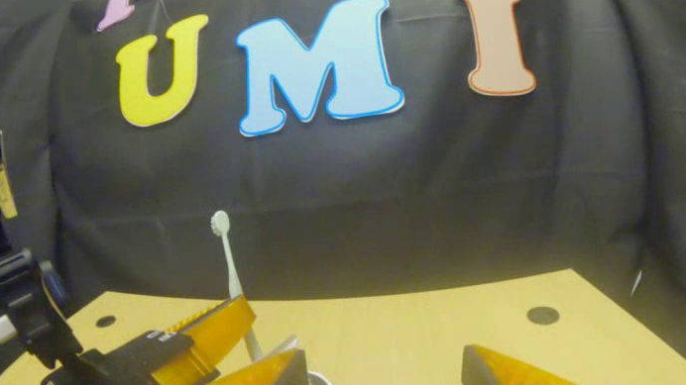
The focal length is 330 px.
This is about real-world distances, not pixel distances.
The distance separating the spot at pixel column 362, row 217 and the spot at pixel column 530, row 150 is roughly 14.3 inches.
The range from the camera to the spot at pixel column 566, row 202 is 21.0 inches.
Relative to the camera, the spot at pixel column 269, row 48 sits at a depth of 23.8 inches.
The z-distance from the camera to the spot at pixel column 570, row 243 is 21.4 inches.
